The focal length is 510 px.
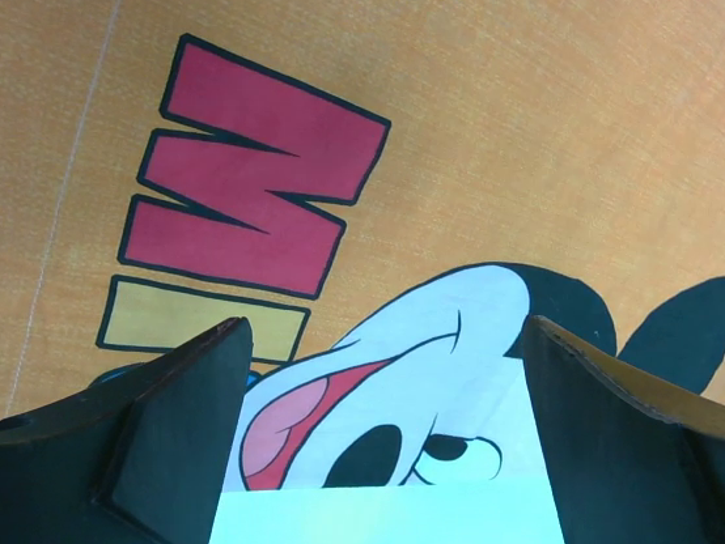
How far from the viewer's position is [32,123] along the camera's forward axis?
14.0 centimetres

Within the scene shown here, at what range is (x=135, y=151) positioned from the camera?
153mm

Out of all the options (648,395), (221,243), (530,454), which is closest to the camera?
(648,395)

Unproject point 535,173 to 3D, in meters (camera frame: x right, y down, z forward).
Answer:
(0.075, -0.043, 0.218)

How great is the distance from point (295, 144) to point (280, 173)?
11 mm

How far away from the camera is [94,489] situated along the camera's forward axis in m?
0.073

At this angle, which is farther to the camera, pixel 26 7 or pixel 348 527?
pixel 348 527

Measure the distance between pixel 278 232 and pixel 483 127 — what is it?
89 mm

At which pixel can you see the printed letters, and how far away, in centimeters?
[250, 171], 17.0 centimeters

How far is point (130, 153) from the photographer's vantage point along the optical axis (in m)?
0.153

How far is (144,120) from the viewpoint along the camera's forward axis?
0.150 m

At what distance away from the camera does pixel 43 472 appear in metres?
0.063

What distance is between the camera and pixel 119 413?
8.1 centimetres

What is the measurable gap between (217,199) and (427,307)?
10.7 cm

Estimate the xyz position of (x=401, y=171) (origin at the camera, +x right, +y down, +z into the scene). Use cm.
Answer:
(1.5, -3.8, 19.2)

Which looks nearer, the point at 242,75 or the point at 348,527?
the point at 242,75

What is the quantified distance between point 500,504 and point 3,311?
32.0 centimetres

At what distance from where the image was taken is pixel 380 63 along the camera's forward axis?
0.168 m
